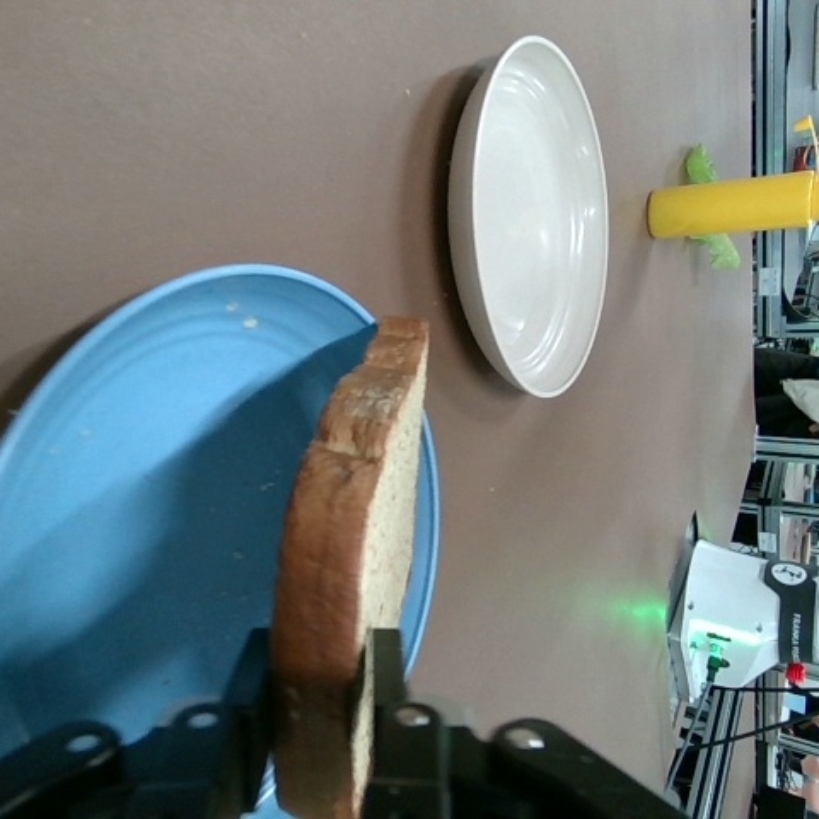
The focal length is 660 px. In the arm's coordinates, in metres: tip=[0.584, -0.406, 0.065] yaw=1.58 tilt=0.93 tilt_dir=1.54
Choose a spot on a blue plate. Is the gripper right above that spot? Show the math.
Blue plate: at (106, 580)
Going straight down, the gripper lands at: (169, 608)
Gap right in the picture: about -0.020 m
Gap up in the picture: about 0.014 m
Picture right, in the arm's axes = (cos(yaw), sin(yaw)) = (cos(1.58), sin(1.58)) = (-0.009, 1.000)
Picture up, in the arm's axes = (-sin(yaw), cos(yaw)) = (-1.000, -0.009)
Move = gap right * picture right + gap up * picture up = -0.020 * (-0.009, 1.000) + 0.014 * (-1.000, -0.009) = (-0.014, -0.020) m
Target = tip + move = (0.584, -0.406) + (-0.014, -0.020) = (0.570, -0.426) m
Distance to move = sqrt((-0.014)^2 + (-0.020)^2) = 0.024 m
Lined up (within 0.02 m)? 0.024 >= 0.02, so no
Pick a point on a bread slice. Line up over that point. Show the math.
Bread slice: at (348, 563)
Going straight down, the gripper lands at: (169, 608)
Gap right in the picture: about -0.020 m (measured in the arm's xy plane; from this camera angle, the point appears right of the landing spot)
Gap up in the picture: about 0.037 m
Picture right, in the arm's axes = (cos(yaw), sin(yaw)) = (cos(1.58), sin(1.58)) = (-0.009, 1.000)
Picture up, in the arm's axes = (-sin(yaw), cos(yaw)) = (-1.000, -0.009)
Move = gap right * picture right + gap up * picture up = -0.020 * (-0.009, 1.000) + 0.037 * (-1.000, -0.009) = (-0.037, -0.020) m
Target = tip + move = (0.584, -0.406) + (-0.037, -0.020) = (0.547, -0.426) m
Distance to move = sqrt((-0.037)^2 + (-0.020)^2) = 0.042 m
Lined up to begin with (within 0.02 m)? 0.042 >= 0.02, so no
